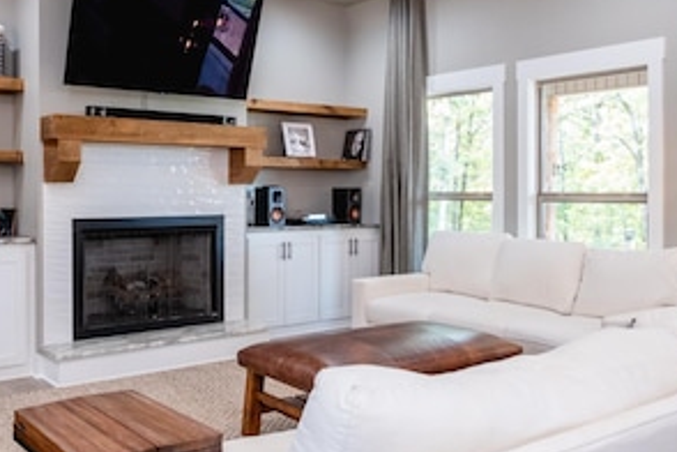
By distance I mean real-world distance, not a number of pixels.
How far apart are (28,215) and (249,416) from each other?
86.7 inches

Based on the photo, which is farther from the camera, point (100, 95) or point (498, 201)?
point (498, 201)

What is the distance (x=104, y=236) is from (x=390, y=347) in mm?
2298

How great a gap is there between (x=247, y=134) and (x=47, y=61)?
1.44m

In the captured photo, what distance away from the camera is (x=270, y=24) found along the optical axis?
6070 mm

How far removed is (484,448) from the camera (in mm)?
1418

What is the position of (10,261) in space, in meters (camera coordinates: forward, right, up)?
(4.31, -2.05, -0.22)

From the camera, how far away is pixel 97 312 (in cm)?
470

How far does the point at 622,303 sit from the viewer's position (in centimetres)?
421

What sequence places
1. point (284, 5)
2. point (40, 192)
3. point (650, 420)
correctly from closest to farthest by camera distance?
point (650, 420)
point (40, 192)
point (284, 5)

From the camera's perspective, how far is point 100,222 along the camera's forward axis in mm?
4588

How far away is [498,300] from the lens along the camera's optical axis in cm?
475

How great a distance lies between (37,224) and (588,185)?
3659mm

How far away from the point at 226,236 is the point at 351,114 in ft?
5.73

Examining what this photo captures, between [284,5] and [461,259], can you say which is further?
[284,5]

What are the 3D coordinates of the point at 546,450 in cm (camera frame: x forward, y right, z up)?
(135, 37, -40)

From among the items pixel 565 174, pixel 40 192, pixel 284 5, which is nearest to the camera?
pixel 40 192

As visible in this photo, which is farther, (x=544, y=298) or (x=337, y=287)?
(x=337, y=287)

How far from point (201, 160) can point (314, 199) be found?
1.63 meters

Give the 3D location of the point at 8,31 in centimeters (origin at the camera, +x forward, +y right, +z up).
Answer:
(463, -224, 132)

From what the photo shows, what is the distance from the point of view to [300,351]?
10.5 ft

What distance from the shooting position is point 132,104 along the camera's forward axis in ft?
15.7

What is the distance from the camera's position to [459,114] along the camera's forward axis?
5.85 meters
